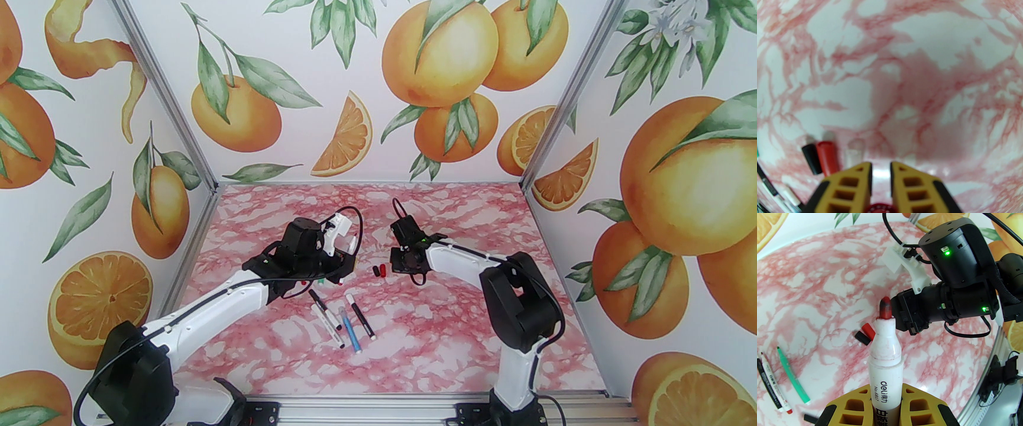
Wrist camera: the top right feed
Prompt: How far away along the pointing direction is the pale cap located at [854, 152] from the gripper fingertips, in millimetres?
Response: 24 millimetres

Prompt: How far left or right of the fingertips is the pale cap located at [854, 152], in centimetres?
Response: Left 2.6 centimetres

